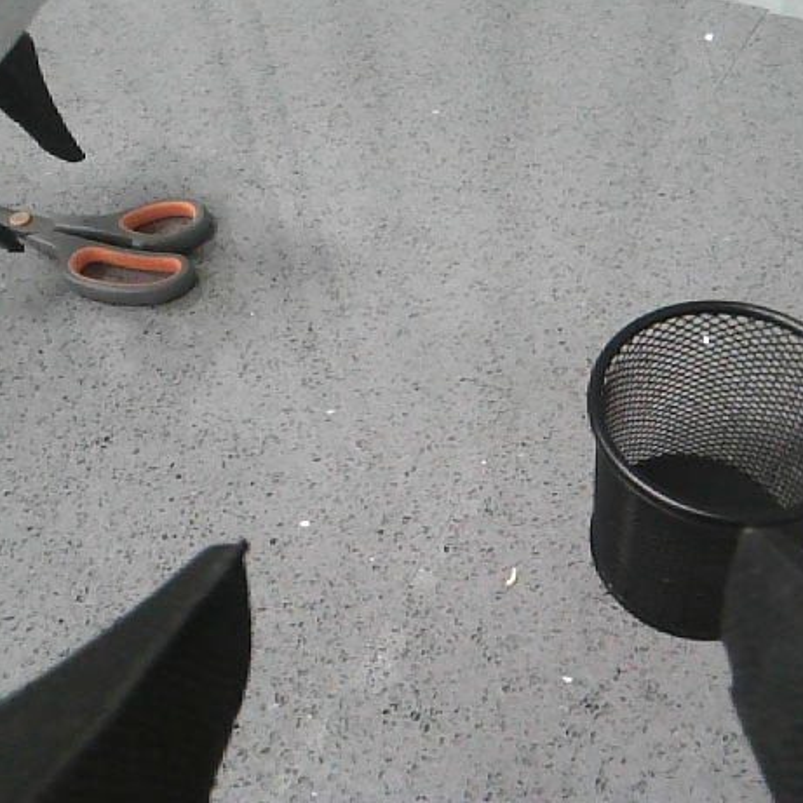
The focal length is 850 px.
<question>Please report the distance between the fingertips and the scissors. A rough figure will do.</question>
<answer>Around 41 cm</answer>
